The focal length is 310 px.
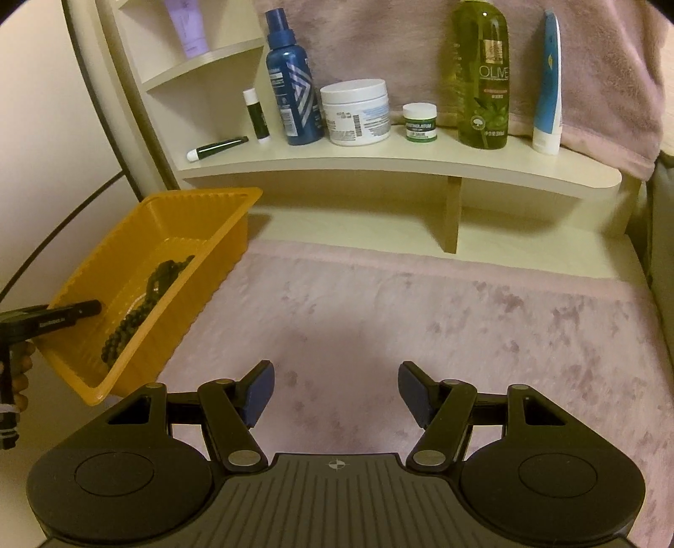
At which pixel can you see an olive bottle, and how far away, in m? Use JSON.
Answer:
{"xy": [480, 72], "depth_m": 0.194}

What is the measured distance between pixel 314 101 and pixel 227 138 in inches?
7.47

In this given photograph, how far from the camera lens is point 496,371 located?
0.21 m

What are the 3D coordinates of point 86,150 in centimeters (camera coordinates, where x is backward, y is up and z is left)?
(-39.9, 25.0, 44.1)

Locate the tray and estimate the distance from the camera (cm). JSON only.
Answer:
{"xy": [105, 380], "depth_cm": 19.0}

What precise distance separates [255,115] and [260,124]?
13 millimetres

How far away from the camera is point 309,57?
0.27 metres

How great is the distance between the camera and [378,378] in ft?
0.75

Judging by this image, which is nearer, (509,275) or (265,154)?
(509,275)

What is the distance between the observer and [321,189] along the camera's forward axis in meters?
0.43

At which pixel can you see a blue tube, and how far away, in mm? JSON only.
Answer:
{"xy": [548, 80], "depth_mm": 184}

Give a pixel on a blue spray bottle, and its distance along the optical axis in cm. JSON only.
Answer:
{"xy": [291, 84], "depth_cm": 26.8}

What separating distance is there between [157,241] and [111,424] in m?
0.42

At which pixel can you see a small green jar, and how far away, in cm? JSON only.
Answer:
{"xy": [419, 122], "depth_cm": 25.6}

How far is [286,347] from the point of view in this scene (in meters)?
0.26

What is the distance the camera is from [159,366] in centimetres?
25.8

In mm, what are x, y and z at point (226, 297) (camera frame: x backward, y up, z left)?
(-319, -8, 110)

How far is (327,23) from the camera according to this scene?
240 millimetres

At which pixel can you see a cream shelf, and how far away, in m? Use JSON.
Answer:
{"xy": [400, 162], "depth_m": 0.255}

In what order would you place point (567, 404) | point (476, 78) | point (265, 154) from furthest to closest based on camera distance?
point (265, 154)
point (476, 78)
point (567, 404)

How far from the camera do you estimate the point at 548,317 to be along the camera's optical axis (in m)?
0.23

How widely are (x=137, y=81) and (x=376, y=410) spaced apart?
441mm

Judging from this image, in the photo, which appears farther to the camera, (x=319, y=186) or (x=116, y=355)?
(x=319, y=186)
